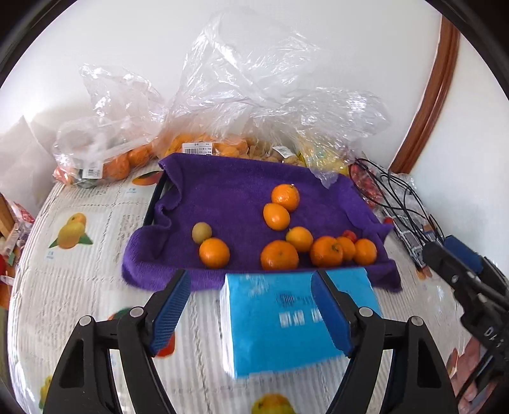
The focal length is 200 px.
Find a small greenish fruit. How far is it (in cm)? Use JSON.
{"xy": [202, 232], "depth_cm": 21.9}
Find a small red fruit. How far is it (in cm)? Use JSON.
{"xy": [350, 234], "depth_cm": 26.5}
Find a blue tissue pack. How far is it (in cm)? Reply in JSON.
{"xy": [286, 322], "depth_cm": 13.5}
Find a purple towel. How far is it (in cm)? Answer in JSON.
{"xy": [229, 190], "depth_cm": 30.3}
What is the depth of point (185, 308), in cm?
18.1
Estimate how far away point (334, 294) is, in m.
0.082
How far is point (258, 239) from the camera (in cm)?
25.4
